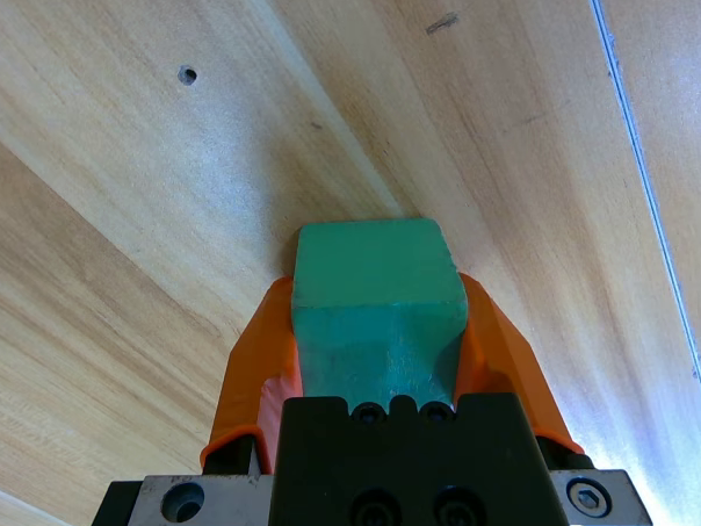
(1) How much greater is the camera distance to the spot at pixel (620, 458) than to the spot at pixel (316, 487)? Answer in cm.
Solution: ~14.9 centimeters
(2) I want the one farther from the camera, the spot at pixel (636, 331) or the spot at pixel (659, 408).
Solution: the spot at pixel (659, 408)
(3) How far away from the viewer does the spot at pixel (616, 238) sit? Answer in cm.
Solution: ~14.6 centimeters
